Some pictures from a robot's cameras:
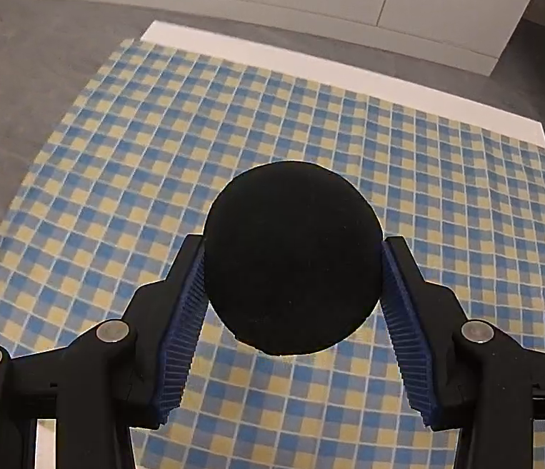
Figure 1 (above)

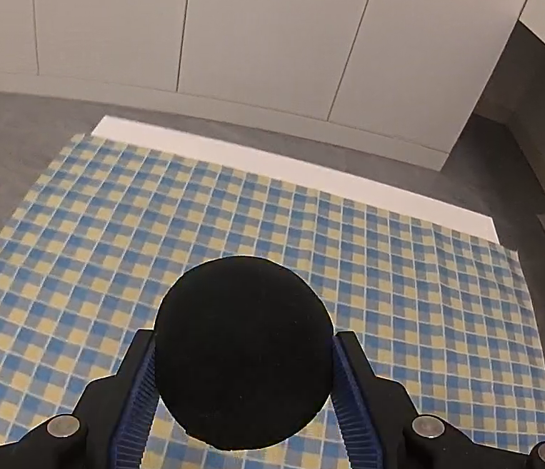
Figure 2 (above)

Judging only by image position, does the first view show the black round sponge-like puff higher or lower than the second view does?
higher
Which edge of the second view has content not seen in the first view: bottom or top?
top
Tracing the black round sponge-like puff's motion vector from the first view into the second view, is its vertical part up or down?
down
